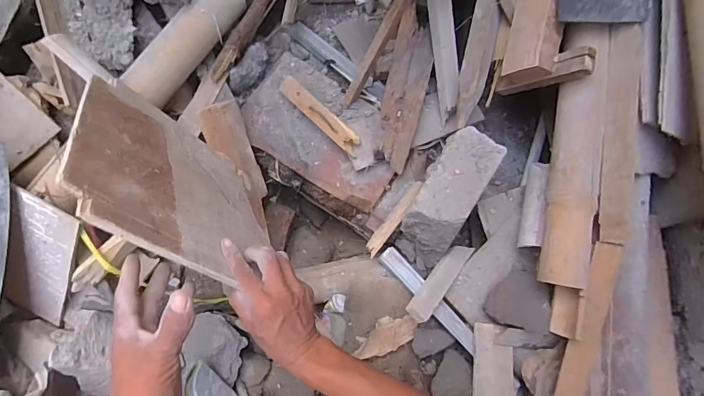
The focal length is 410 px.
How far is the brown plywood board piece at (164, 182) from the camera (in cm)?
48.2
